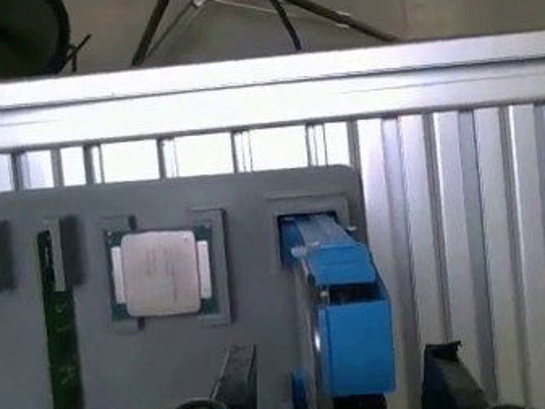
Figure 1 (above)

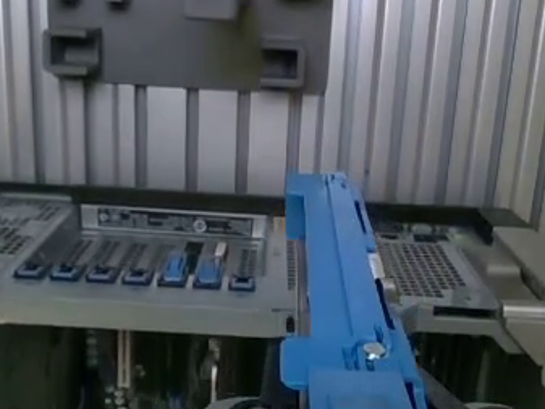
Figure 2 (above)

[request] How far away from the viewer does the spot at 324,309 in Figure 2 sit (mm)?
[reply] Depth: 159 millimeters.
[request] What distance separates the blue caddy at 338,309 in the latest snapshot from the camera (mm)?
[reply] The camera is 160 millimeters from the blue caddy at 338,309 in the latest snapshot.
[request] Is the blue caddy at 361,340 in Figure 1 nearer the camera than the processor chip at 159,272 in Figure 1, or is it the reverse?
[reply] That would be the blue caddy.
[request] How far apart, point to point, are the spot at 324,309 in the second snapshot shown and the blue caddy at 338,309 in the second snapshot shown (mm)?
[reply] Best guess: 4 millimeters.
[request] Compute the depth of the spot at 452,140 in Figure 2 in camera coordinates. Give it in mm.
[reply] 495 millimeters.
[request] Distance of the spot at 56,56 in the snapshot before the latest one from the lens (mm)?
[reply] Looks like 1041 millimeters.
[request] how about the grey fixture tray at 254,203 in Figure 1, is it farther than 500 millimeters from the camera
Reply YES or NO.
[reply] NO
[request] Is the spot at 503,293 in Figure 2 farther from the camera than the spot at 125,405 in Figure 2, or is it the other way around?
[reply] Looks like the spot at 125,405 in Figure 2.
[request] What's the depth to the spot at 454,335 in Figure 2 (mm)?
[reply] 517 millimeters, roughly.
